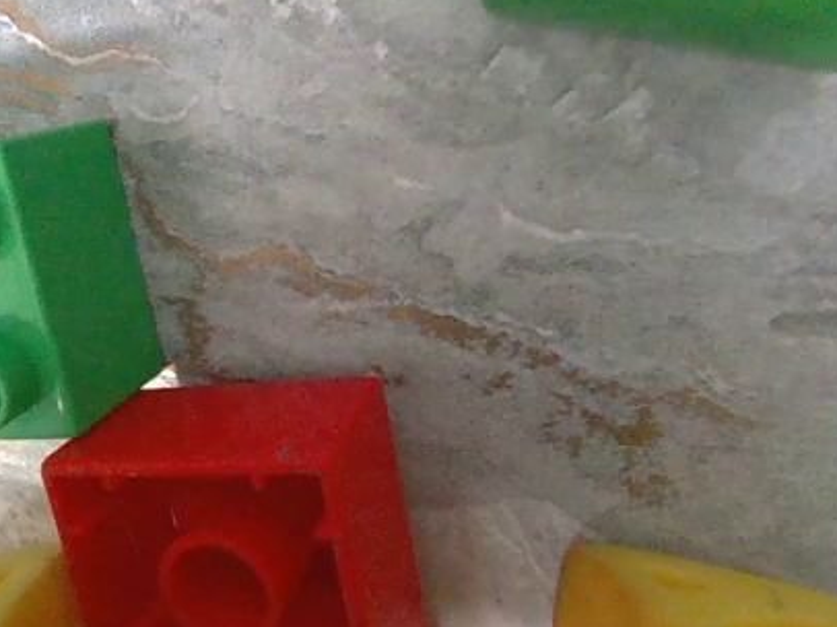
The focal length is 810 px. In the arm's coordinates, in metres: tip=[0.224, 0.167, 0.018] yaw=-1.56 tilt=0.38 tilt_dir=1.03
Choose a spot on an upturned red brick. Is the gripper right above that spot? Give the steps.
Upturned red brick: at (250, 605)
Going straight down, the gripper lands at: (333, 578)
Gap right in the image ≈ -0.006 m
Gap up in the image ≈ 0.002 m
Image right, in the arm's axes = (cos(yaw), sin(yaw)) = (cos(-1.56), sin(-1.56)) = (0.011, -1.000)
Image up, in the arm's axes = (-sin(yaw), cos(yaw)) = (1.000, 0.011)
Move = gap right × image right + gap up × image up = -0.006 × (0.011, -1.000) + 0.002 × (1.000, 0.011) = (0.002, 0.006) m
New position = tip + move = (0.224, 0.167) + (0.002, 0.006) = (0.226, 0.173) m
Distance to move = √(0.002² + 0.006²) = 0.006 m
Lined up (within 0.02 m)? 0.006 < 0.02, so yes
